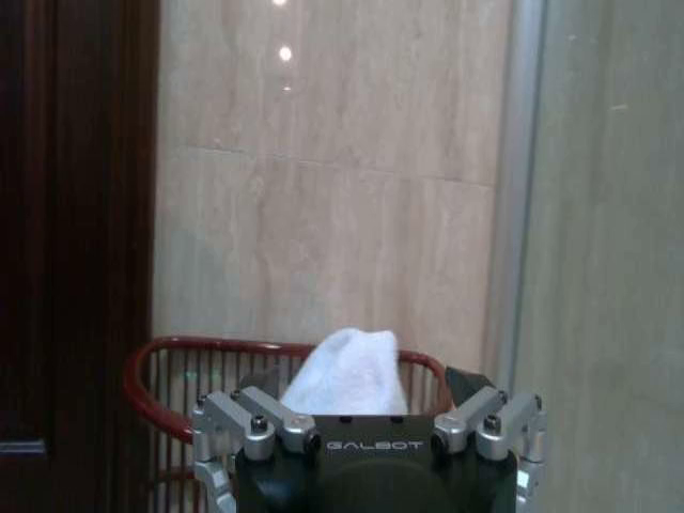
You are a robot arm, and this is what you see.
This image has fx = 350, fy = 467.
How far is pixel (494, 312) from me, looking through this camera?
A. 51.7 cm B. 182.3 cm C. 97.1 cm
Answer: A.
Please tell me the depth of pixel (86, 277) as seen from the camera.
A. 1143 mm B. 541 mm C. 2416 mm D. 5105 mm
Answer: B.
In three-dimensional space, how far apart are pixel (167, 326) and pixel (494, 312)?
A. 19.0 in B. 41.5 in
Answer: A.
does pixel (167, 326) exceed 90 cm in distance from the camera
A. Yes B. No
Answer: B.
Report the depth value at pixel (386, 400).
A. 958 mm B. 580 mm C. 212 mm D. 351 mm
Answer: D.
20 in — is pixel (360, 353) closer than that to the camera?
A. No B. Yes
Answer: B.
